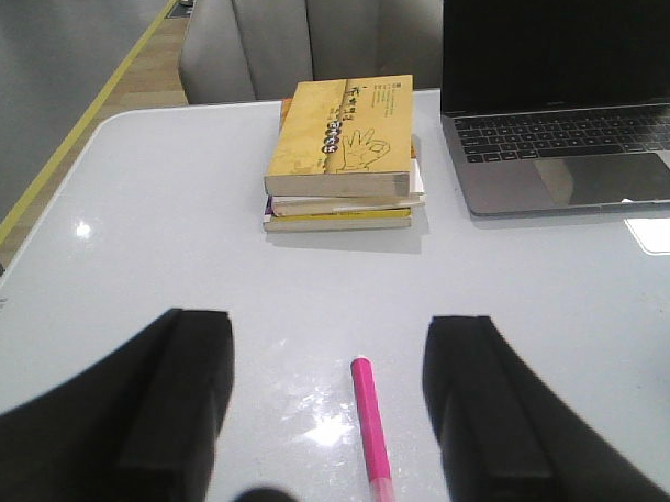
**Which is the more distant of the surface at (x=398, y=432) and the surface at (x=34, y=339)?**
surface at (x=34, y=339)

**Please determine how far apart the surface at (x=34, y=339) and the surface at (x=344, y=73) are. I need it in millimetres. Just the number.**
750

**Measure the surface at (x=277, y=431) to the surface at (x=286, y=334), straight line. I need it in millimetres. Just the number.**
87

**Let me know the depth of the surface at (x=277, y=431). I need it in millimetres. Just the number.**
395

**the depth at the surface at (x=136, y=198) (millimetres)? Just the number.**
622

